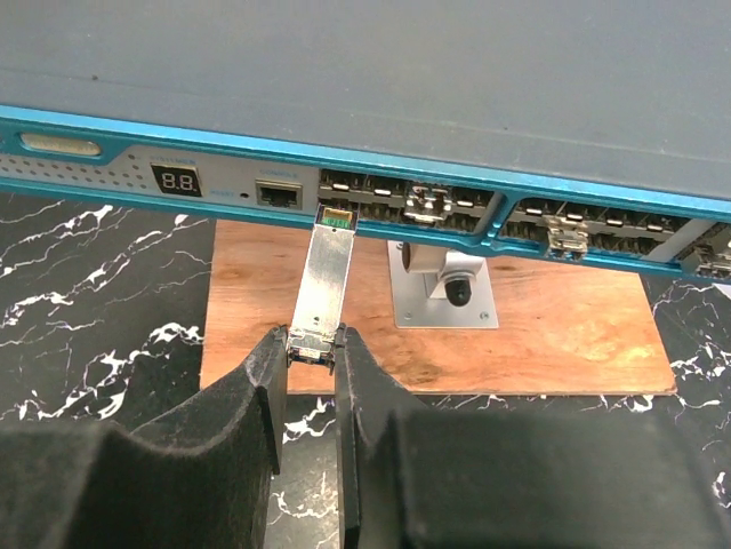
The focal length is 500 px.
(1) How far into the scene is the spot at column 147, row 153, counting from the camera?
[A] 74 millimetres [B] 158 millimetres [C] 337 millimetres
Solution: B
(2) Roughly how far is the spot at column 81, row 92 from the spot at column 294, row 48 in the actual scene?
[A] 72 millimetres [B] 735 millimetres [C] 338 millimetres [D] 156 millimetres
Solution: A
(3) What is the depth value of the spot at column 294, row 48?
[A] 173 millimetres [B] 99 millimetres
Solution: A
